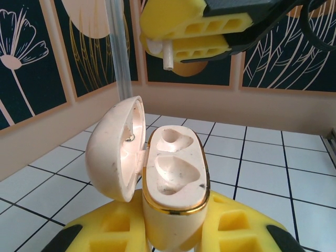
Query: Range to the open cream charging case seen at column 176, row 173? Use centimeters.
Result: Somewhere near 7.5 centimeters.
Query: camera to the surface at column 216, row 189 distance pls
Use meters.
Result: The surface at column 216, row 189 sits about 0.420 meters away.
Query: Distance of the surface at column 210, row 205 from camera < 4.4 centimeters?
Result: Nope
